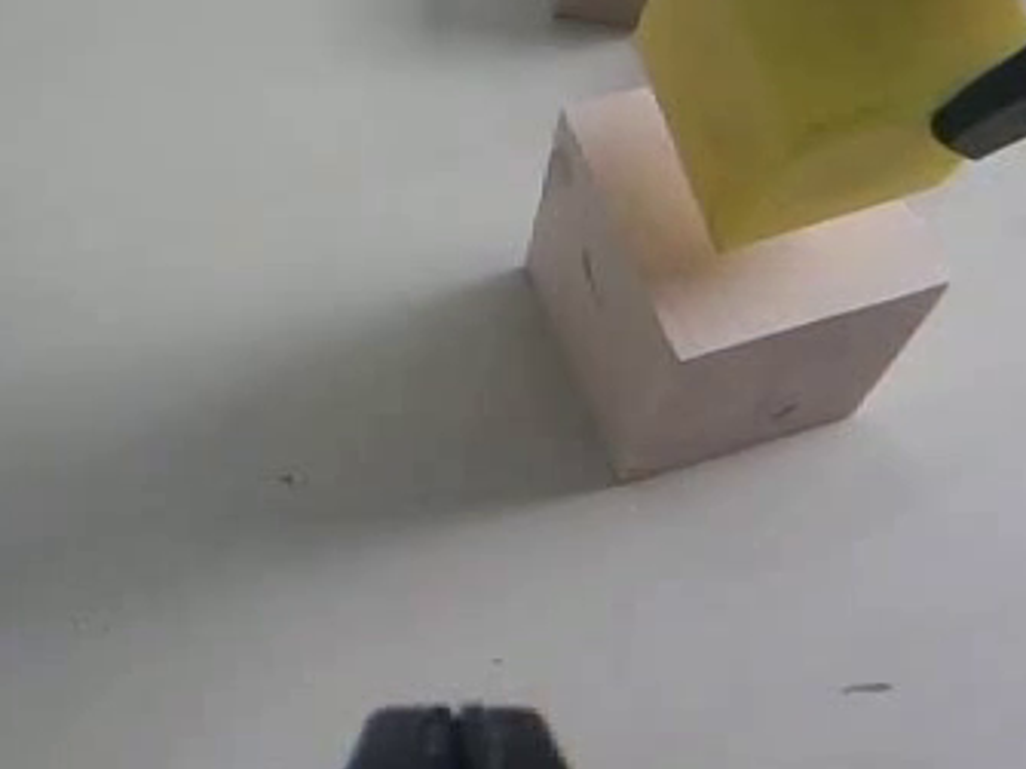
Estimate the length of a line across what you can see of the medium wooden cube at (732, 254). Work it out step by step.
Physical span ~ 10.6 cm
Edge pixels: (547, 310), (899, 205)
Span in the image = sqrt((899 - 547)**2 + (310 - 205)**2) = 367 px
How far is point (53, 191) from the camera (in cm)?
46.6
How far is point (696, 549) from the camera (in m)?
0.431
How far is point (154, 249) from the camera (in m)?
0.460
